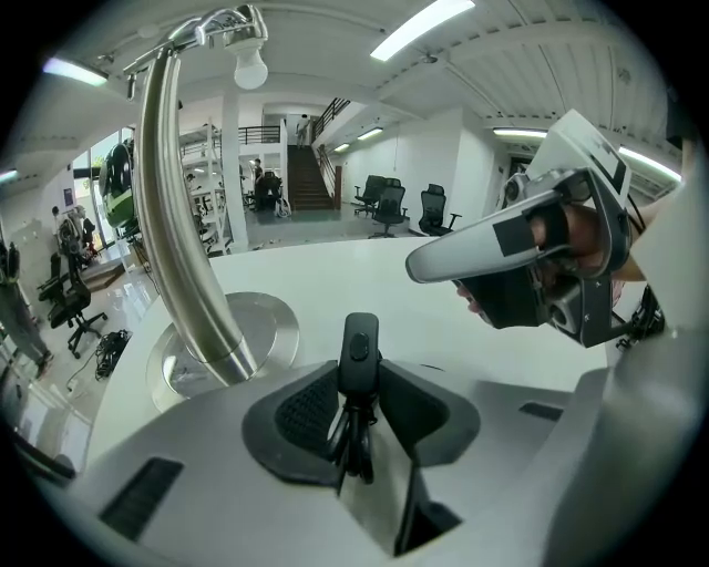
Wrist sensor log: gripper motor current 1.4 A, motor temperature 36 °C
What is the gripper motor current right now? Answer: The gripper motor current is 1.4 A.
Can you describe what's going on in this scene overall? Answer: This is a wide fisheye view of a bright, white-walled workspace with office chairs and a staircase in the background. In front is a white table with a metal stand holding a bulb, and part of a grey gripper fills the bottom of the view. On the right, a hand is holding another grey and black device.
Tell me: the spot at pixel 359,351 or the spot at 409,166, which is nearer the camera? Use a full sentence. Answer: Of the two, the spot at pixel 359,351 and the spot at 409,166, the one nearest the camera is the spot at pixel 359,351.
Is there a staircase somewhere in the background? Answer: Yes, a staircase leads up at the back of the room.
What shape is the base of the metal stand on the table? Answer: The base is round, like a flat disc.
